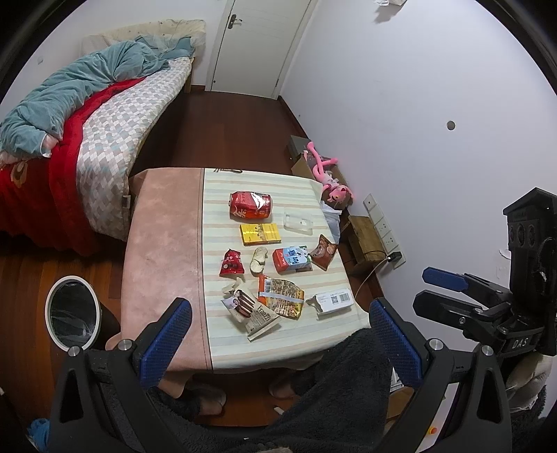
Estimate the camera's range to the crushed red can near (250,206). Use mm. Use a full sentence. The crushed red can near (250,206) appears at a camera distance of 547 mm.
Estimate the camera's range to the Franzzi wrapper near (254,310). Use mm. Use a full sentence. The Franzzi wrapper near (254,310) appears at a camera distance of 400 mm.
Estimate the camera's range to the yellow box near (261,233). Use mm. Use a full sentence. The yellow box near (261,233) appears at a camera distance of 558 mm.
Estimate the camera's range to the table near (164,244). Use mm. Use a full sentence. The table near (164,244) appears at a camera distance of 462 mm.
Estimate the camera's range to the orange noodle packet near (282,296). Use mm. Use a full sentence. The orange noodle packet near (282,296) appears at a camera distance of 470 mm.
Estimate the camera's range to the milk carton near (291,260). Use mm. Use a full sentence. The milk carton near (291,260) appears at a camera distance of 518 mm.
